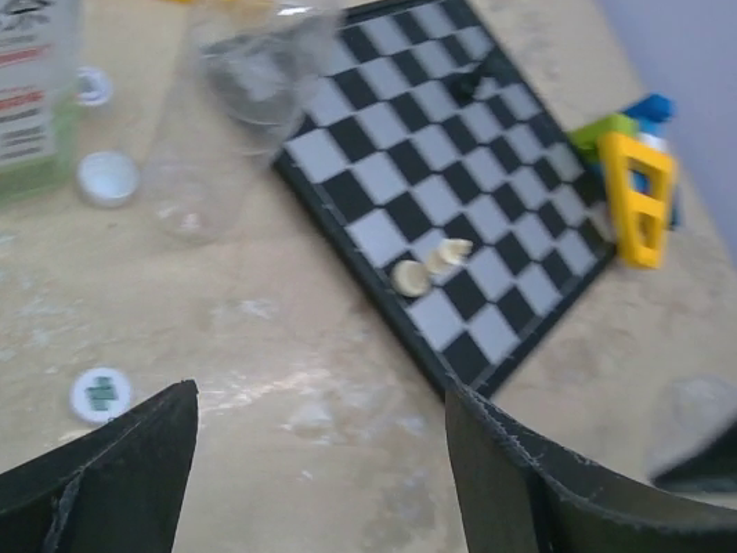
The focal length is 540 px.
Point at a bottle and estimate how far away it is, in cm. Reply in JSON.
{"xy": [262, 26], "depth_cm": 20.6}
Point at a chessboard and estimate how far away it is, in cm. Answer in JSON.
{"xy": [400, 165], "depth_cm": 41.7}
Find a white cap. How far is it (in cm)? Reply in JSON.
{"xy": [101, 391], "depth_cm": 27.8}
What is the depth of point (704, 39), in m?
0.656
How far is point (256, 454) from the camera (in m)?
0.314
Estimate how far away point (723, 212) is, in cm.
67.1
